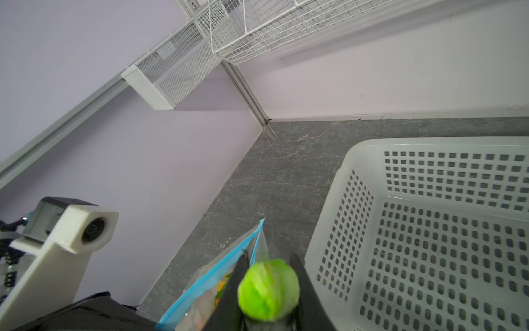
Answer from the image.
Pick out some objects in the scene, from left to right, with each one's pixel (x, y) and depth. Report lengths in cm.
white wire basket: [163, 77]; 39.3 cm
white plastic basket: [417, 234]; 28.3 cm

